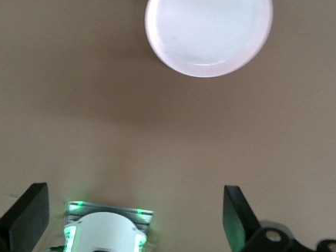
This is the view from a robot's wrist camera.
Should the hand be moved left or right to match up with the pink plate at (208,15)? Answer: Right.
If I want the jaws centered on the pink plate at (208,15) vertically in the wrist view, how far up or down do I go, in cm? Answer: 12.9 cm up.
How far forward is the pink plate at (208,15), measured from the fingertips along where the gripper points, in cm? Answer: 30.9 cm.
